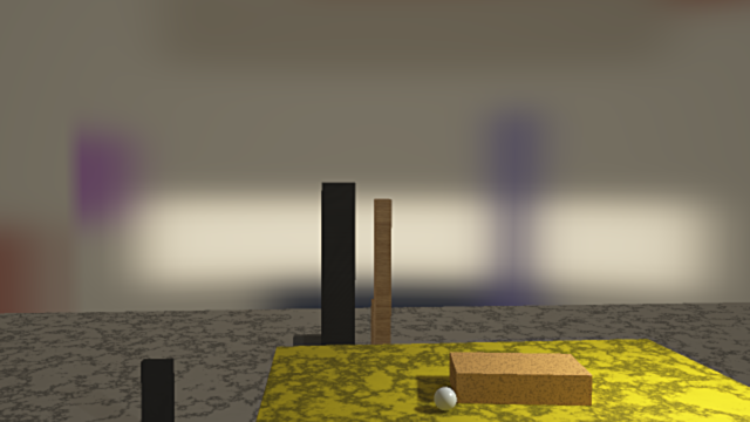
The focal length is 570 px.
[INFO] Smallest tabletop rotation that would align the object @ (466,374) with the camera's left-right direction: 2 degrees
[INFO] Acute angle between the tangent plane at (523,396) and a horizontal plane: 90 degrees
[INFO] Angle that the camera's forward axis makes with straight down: 87 degrees
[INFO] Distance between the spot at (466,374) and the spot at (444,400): 0.073 meters
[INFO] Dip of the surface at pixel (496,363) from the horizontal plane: 0 degrees
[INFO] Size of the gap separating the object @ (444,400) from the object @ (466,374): 0.019 meters
